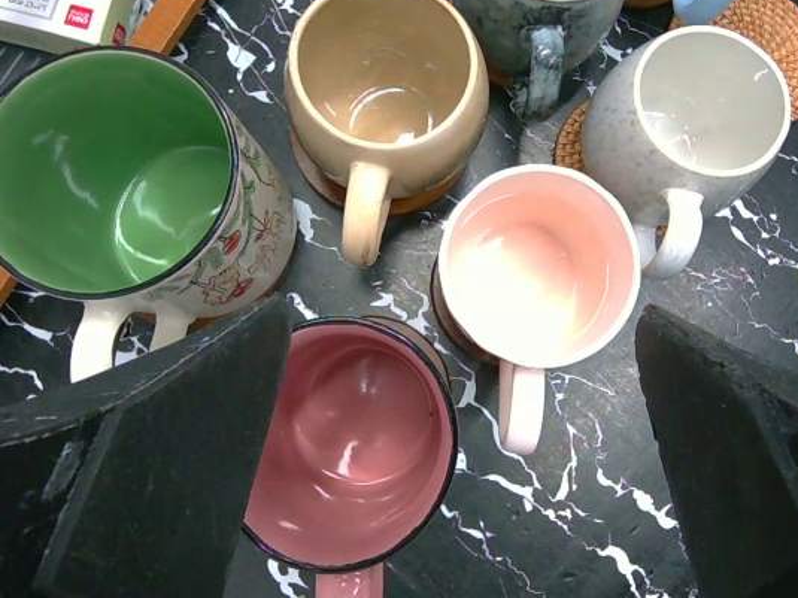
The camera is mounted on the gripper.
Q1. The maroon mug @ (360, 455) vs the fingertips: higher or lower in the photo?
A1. lower

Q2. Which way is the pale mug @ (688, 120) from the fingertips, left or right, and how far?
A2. 12.7 centimetres to the right

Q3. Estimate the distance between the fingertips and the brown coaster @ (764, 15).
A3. 35.6 centimetres

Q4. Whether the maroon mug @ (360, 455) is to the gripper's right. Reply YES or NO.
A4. NO

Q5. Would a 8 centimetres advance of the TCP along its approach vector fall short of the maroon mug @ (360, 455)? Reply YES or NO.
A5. NO

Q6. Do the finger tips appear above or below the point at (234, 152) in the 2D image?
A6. below

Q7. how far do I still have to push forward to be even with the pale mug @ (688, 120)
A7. 18.8 centimetres

